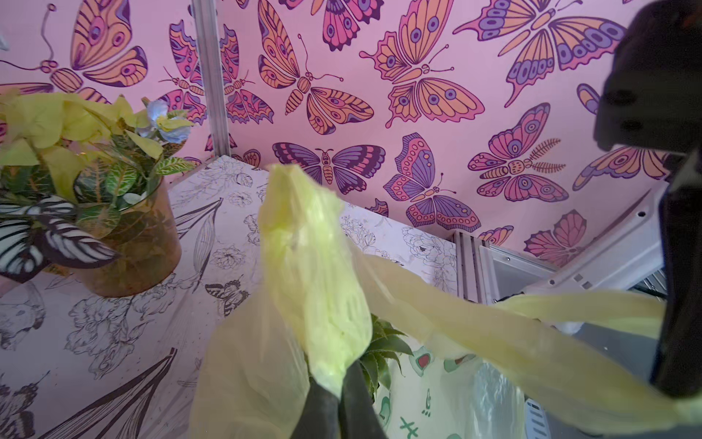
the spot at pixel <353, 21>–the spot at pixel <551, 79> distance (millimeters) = 378
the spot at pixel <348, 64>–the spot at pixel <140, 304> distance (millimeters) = 572
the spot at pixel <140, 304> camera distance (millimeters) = 398
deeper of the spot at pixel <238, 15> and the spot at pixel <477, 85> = spot at pixel <238, 15>
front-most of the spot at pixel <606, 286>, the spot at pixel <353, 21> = spot at pixel <606, 286>
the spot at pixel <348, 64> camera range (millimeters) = 531
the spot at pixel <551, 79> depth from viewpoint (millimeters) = 436
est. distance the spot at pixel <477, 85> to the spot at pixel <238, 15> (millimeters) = 535
